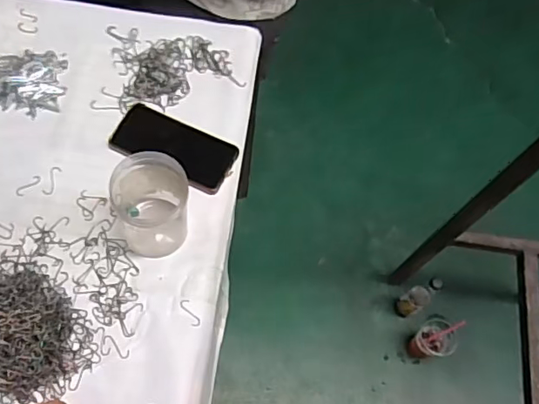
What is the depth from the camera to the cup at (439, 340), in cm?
135.4
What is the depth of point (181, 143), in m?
0.705
